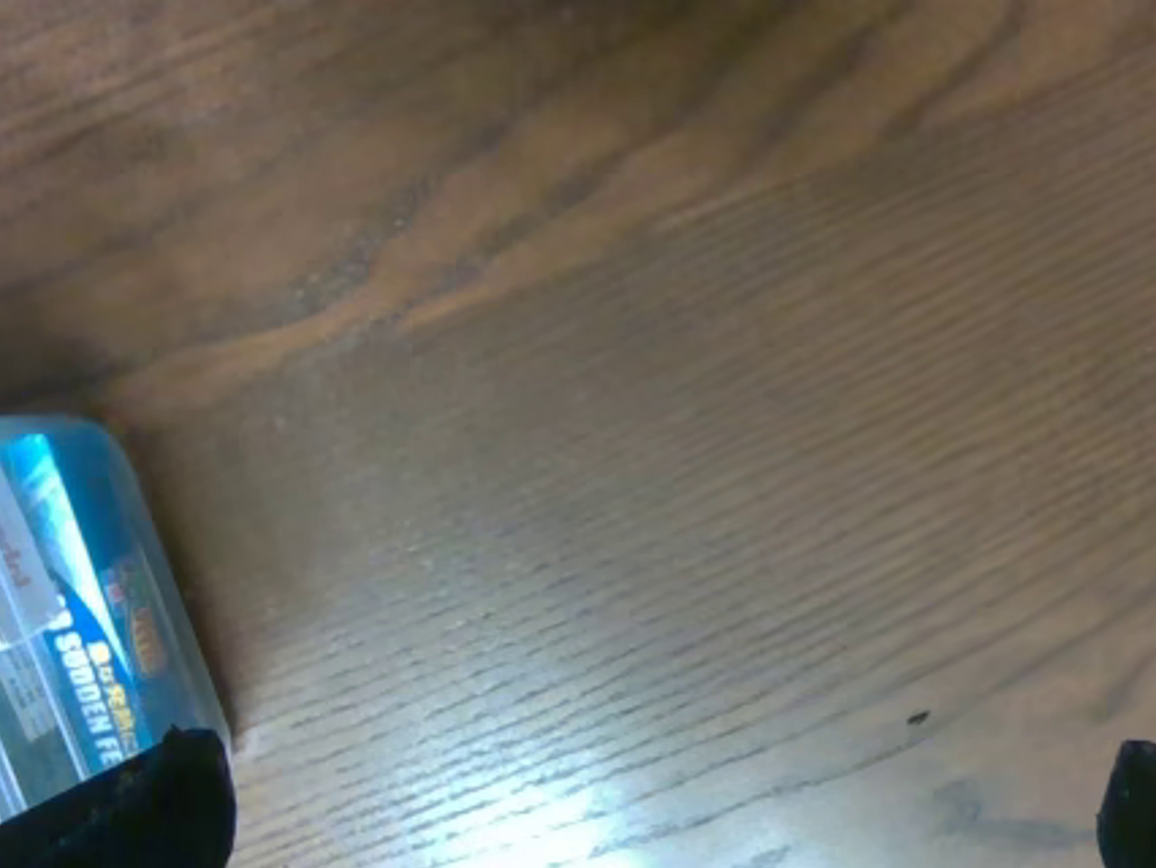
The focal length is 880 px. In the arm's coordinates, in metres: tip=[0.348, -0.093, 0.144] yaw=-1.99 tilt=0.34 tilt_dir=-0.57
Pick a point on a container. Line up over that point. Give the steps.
Container: at (6, 668)
Where the gripper would land: (639, 554)
Gap right in the image ≈ -0.143 m
Gap up in the image ≈ -0.016 m
Image right, in the arm's axes = (cos(yaw), sin(yaw)) = (cos(-1.99), sin(-1.99)) = (-0.407, -0.913)
Image up, in the arm's axes = (-sin(yaw), cos(yaw)) = (0.913, -0.407)
Move = gap right · image right + gap up · image up = -0.143 · (-0.407, -0.913) + (-0.016) · (0.913, -0.407) = (0.044, 0.137) m
Target = tip + move = (0.348, -0.093) + (0.044, 0.137) = (0.392, 0.044) m
Length of the move = √(0.044² + 0.137²) = 0.144 m
Already lined up (within 0.02 m)? 0.144 ≥ 0.02, so no
